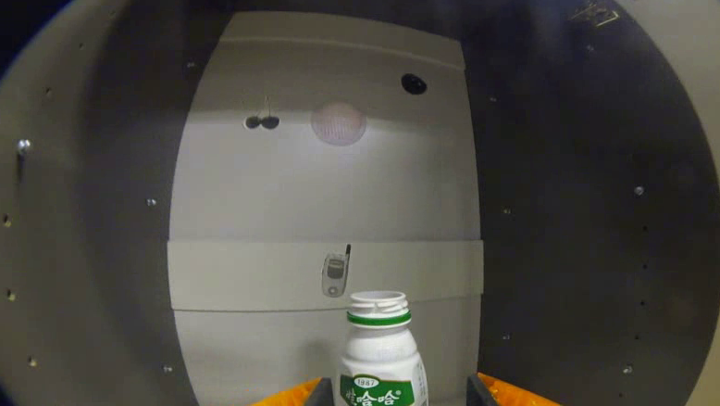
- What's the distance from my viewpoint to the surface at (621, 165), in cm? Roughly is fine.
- I'd estimate 16 cm.
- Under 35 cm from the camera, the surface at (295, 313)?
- Yes
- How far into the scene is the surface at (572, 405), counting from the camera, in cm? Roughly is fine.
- Maybe 16 cm.
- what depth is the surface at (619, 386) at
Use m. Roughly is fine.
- Somewhere near 0.12 m.
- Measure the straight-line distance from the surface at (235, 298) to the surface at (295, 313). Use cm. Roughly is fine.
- approx 6 cm
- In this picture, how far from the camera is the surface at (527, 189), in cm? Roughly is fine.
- Roughly 27 cm.
